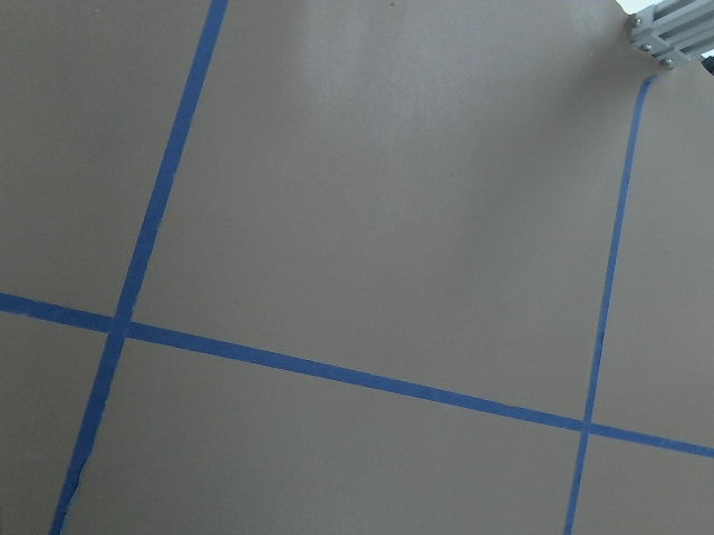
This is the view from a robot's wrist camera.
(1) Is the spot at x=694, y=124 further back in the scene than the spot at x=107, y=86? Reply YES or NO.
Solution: YES.
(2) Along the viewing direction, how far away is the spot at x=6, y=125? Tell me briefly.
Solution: The camera is 29.4cm from the spot at x=6, y=125.
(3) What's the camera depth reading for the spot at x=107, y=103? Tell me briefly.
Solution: Roughly 31.6cm from the viewpoint.
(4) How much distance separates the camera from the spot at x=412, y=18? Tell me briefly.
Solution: 40.7cm.
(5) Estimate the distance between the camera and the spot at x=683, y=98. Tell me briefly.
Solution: About 54.1cm.
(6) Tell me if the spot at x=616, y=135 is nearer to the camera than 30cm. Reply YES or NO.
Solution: NO.
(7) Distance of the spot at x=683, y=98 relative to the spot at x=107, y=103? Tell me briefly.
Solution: Close to 54.8cm.
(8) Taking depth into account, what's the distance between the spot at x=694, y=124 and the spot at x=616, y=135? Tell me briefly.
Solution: Approximately 12.2cm.
